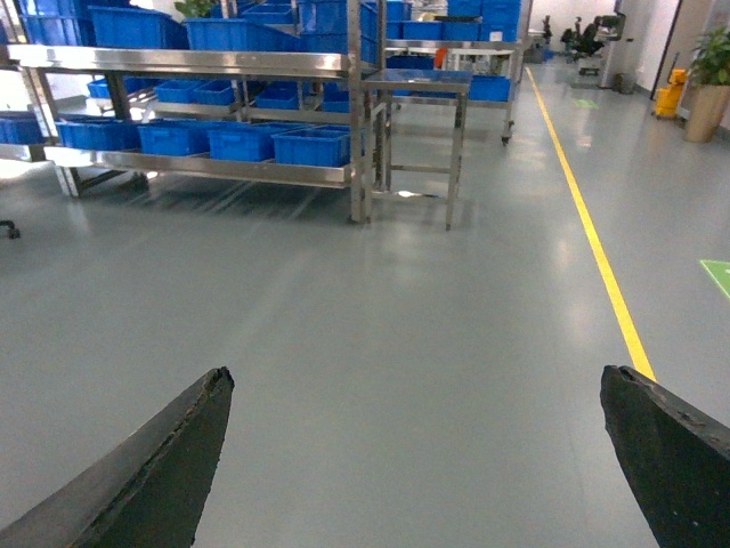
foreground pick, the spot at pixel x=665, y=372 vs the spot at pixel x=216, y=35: The spot at pixel x=665, y=372.
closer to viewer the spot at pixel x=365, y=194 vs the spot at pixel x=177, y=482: The spot at pixel x=177, y=482.
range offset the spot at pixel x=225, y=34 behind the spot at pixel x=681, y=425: 2.19 m.
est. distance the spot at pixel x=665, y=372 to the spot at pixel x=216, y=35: 2.48 m.
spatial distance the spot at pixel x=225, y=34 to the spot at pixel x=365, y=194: 1.06 m.
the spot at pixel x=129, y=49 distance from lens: 2.36 m.
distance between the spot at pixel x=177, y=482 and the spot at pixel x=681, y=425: 0.09 m.
